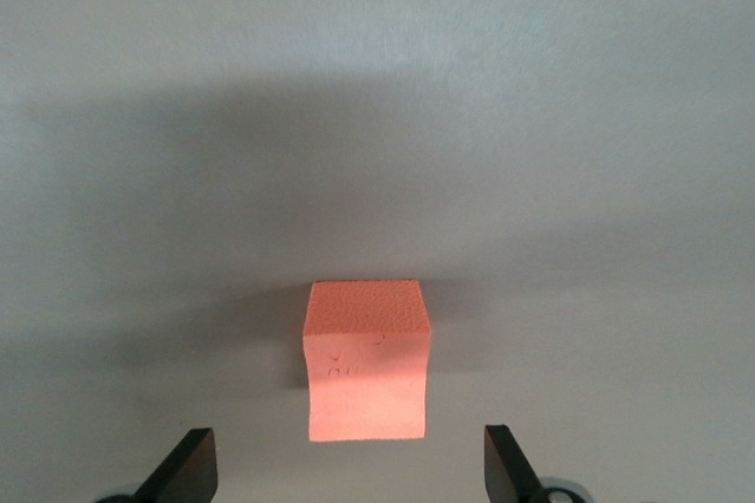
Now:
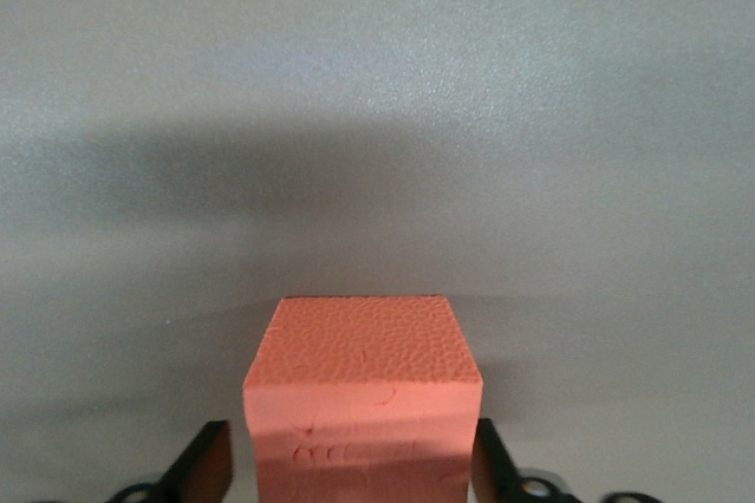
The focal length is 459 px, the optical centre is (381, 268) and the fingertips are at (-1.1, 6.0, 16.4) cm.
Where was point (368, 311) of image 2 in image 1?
[368, 291]
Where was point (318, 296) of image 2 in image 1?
[336, 280]
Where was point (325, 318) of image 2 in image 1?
[342, 295]
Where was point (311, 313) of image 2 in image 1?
[333, 292]
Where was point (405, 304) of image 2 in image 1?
[392, 286]
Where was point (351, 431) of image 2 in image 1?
[363, 356]
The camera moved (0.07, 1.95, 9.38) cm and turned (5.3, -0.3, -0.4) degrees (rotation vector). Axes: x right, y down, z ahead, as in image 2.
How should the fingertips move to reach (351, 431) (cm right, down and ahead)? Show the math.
In image 1: (363, 356)
Lens distortion: small
Without the rotation = (363, 356) rotated by (-5.3, 0.3, 0.4) degrees = (364, 401)
Parallax in y = 401 - 431 = -30 px
Pixels from centre = 401 - 268 = 133 px
Depth = (focal length * move down - pixels from centre * move ahead) / parallax = (459 * 1.95 - 133 * 9.38) / (-30) = (895.05 - 1247.54) / (-30) = -352.49 / (-30) = 11.7 cm
Right of the camera = (x - centre x) * depth / focal length = (351 - 381) * 11.7 / 459 = -0.8 cm
Down from the camera = (y - centre y) * depth / focal length = (431 - 268) * 11.7 / 459 = 4.2 cm
From the fingertips = (right, down, depth) - fingertips = (-0.8, 4.2, 11.7) - (-1.1, 6.0, 16.4) = (0.3, -1.8, -4.7) cm
Between the fingers? no
